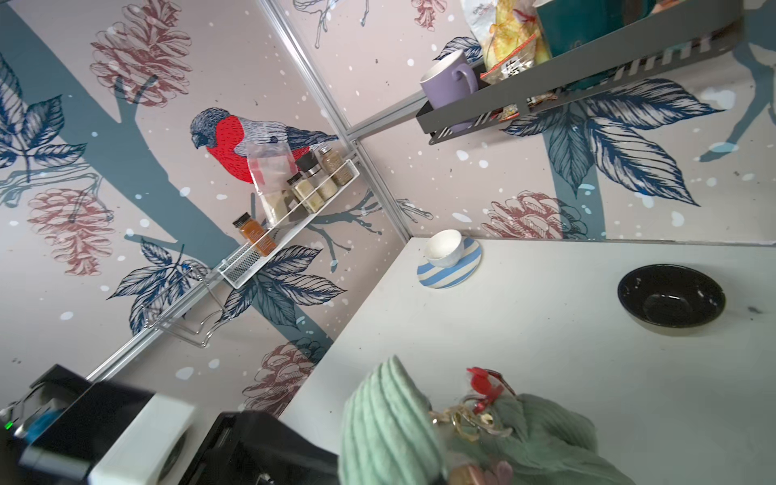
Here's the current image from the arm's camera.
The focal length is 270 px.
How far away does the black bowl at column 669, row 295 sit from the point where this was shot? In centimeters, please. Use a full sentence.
The camera is separated from the black bowl at column 669, row 295 by 43.1 cm.
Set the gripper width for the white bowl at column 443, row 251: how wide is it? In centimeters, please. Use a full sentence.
Edge to edge, the white bowl at column 443, row 251 spans 11.7 cm.
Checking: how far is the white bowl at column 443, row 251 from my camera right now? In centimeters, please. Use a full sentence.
The white bowl at column 443, row 251 has a depth from the camera of 81.5 cm.
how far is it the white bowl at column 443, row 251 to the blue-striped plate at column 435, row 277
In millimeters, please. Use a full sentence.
Measured in 3D, the distance from the white bowl at column 443, row 251 to the blue-striped plate at column 435, row 277 is 77 mm.
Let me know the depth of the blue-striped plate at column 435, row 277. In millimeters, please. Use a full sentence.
The blue-striped plate at column 435, row 277 sits 793 mm from the camera.
